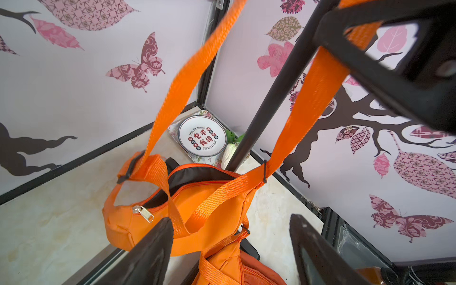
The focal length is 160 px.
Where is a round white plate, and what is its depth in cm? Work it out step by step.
Position in the image: (201, 135)
Opposite edges: (178, 136), (226, 136)
Size in pixels = 226 - 178 = 48 px
Physical size ≈ 20.1 cm
Distance from the camera = focal length * physical size / size in pixels = 160 * 20.1 / 48 = 67.0 cm
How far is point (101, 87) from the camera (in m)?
0.44
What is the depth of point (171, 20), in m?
0.47
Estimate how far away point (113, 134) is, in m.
0.55
